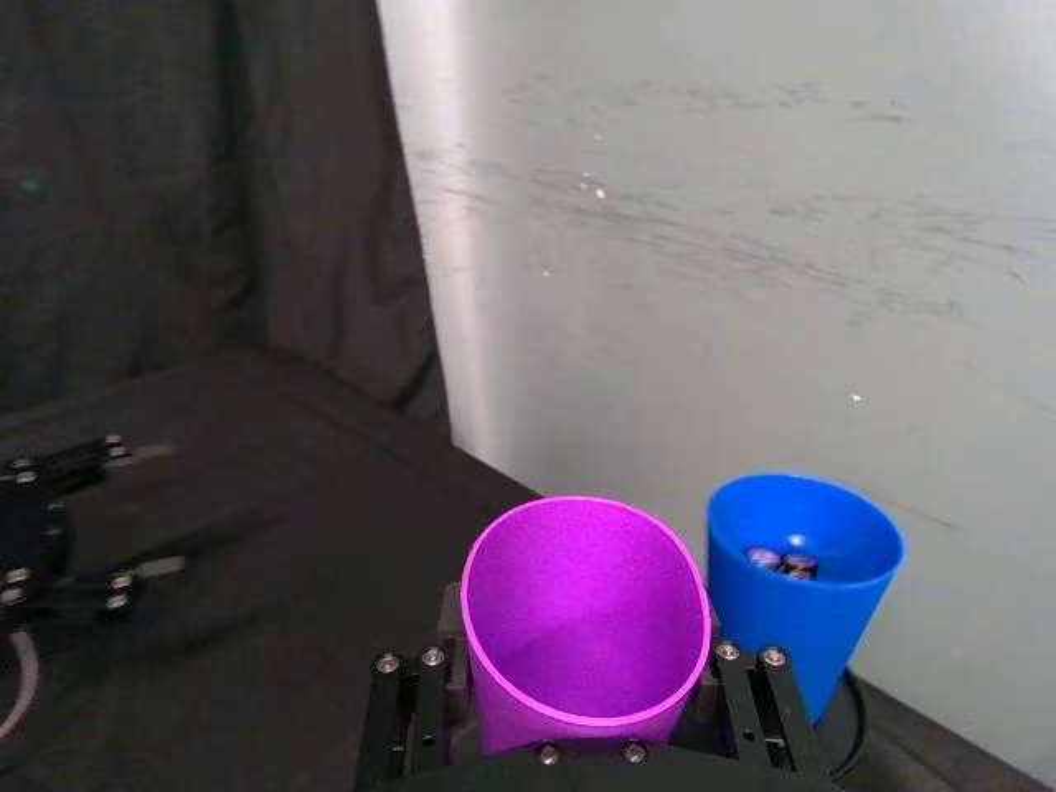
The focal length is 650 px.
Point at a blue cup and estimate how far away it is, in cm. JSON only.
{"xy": [782, 512], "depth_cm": 25.2}
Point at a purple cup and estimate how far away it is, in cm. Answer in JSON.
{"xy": [584, 601], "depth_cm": 17.0}
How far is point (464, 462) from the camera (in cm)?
57.5
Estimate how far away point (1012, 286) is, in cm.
47.5
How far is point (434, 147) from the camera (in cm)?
92.5
